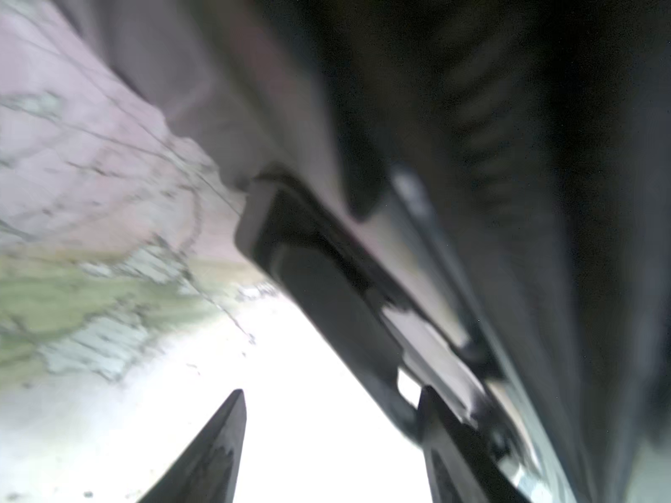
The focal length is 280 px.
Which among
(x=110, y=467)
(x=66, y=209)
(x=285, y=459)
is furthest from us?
(x=285, y=459)

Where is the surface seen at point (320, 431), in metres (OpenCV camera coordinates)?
(-0.009, 0.104, 0.177)

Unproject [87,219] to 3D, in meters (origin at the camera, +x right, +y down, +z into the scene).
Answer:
(-0.079, -0.010, 0.088)

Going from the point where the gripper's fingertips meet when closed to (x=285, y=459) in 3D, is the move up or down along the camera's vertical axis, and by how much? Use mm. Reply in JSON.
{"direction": "down", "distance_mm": 61}

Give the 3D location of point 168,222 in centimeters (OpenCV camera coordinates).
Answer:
(-6.2, -1.0, 10.3)

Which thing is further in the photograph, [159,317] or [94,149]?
[159,317]

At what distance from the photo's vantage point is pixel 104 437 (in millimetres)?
102

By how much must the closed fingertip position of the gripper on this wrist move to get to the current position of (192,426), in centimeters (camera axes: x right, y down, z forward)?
(-6.1, 2.2, 2.6)

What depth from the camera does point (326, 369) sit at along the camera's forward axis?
171 millimetres

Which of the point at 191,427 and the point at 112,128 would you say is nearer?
the point at 112,128

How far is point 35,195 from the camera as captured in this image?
0.08 meters

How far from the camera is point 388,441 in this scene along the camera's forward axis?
0.756ft

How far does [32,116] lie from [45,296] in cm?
4.9

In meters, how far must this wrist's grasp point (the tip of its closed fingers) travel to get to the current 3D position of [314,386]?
0.08

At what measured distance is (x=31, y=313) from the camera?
8.4 cm

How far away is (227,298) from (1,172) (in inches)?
3.00

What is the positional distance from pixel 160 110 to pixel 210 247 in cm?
4.9

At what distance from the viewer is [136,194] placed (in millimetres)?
95

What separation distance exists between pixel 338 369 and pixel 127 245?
0.13 meters

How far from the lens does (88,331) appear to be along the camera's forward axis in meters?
0.09

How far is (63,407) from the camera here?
0.305ft

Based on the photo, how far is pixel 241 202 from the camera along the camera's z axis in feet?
0.39

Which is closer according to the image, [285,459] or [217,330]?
[217,330]

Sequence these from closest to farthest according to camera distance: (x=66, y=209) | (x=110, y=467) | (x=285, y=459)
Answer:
(x=66, y=209)
(x=110, y=467)
(x=285, y=459)

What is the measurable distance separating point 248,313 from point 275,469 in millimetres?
90

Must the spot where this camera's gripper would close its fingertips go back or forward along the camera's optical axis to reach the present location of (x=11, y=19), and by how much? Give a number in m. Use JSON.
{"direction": "back", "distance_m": 0.025}
